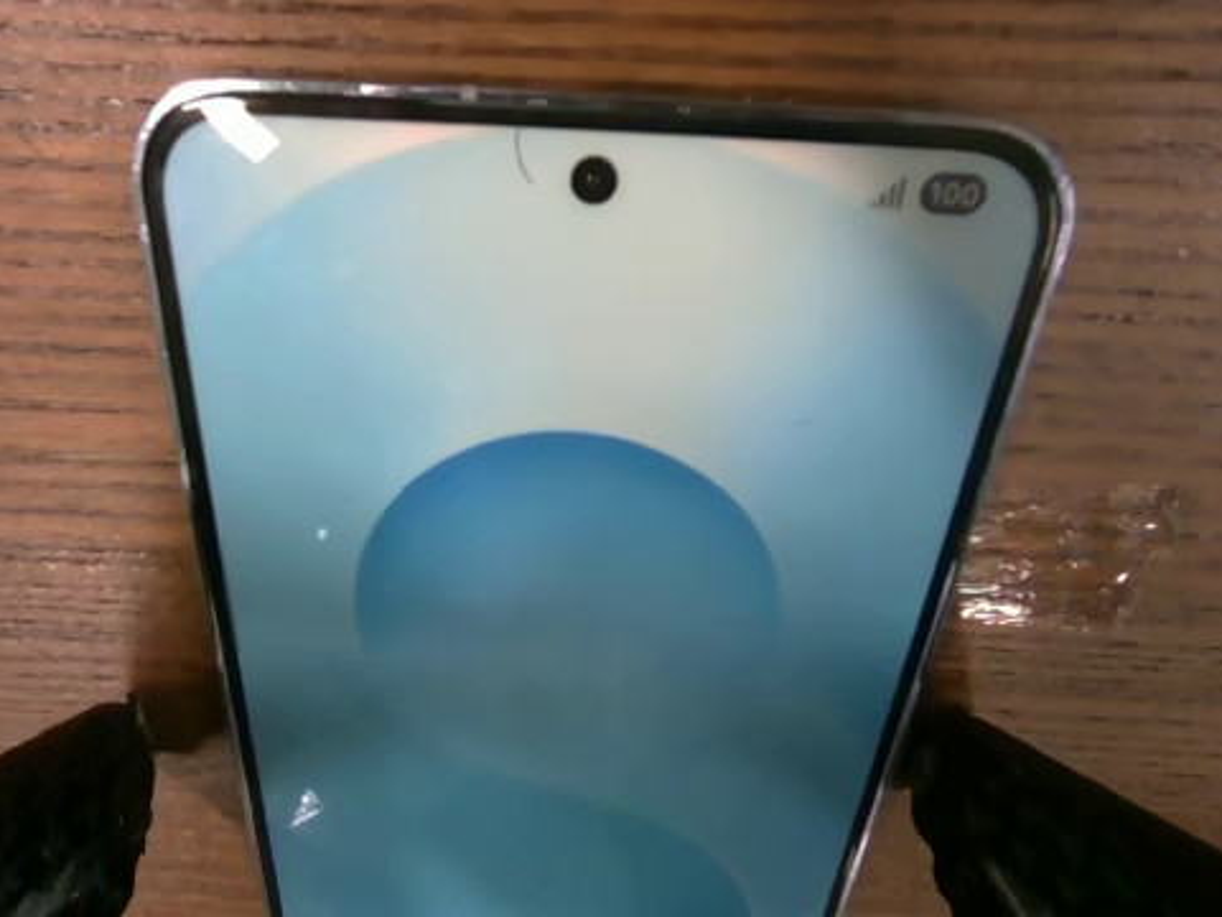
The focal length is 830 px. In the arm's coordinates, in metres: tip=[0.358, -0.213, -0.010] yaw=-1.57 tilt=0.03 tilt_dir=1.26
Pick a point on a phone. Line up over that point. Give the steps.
Phone: pixel (594, 342)
Going straight down, the gripper lands at: (540, 753)
Offset right in the picture ≈ 0.004 m
Offset up in the picture ≈ 0.051 m
Picture right, in the arm's axes = (cos(yaw), sin(yaw)) = (cos(-1.57), sin(-1.57)) = (0.001, -1.000)
Picture up, in the arm's axes = (-sin(yaw), cos(yaw)) = (1.000, 0.001)
Move = offset right × picture right + offset up × picture up = 0.004 × (0.001, -1.000) + 0.051 × (1.000, 0.001) = (0.051, -0.004) m
Goal = tip + move = (0.358, -0.213) + (0.051, -0.004) = (0.409, -0.217) m
Distance to move = √(0.051² + (-0.004)²) = 0.051 m
Lined up already (within 0.02 m)? 0.051 ≥ 0.02, so no
